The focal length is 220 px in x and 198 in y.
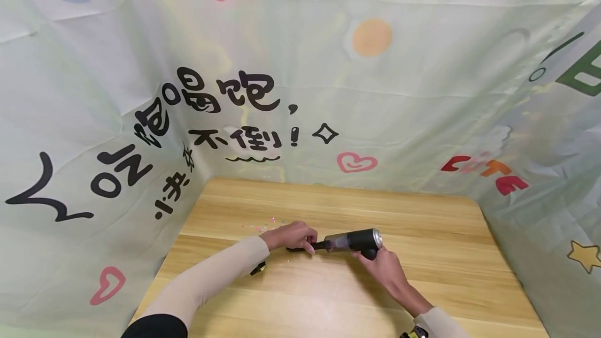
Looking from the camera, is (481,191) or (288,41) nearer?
(288,41)

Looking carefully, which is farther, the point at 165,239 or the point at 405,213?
the point at 405,213

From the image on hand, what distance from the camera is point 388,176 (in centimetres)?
74.4

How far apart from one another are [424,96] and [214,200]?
741mm

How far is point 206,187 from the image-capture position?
860 mm

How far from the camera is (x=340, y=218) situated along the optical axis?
29.70 inches

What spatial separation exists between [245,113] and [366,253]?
0.508 meters

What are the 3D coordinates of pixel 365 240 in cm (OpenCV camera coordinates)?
(16.9, 19.5, 54.0)

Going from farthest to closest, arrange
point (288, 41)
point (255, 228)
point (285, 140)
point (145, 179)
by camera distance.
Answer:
1. point (255, 228)
2. point (285, 140)
3. point (145, 179)
4. point (288, 41)

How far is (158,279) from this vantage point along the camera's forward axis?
61.1 centimetres

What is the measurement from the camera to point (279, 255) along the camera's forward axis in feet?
2.167

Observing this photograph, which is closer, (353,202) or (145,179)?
(145,179)

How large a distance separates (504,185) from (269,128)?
0.715 metres

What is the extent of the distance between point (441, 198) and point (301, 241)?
55.8 cm

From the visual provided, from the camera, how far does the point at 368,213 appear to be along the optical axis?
768 millimetres

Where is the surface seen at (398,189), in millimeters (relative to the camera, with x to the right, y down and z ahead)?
(375, 84, 809)

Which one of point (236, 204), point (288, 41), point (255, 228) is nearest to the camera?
point (288, 41)

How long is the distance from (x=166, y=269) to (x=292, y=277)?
1.207 feet

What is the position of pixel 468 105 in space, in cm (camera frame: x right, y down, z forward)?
(37.8, -15.5, 48.3)

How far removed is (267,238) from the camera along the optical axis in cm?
53.9

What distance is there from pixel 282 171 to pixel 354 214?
0.300m

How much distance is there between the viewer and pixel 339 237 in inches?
23.61

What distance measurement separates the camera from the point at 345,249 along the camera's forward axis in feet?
1.914
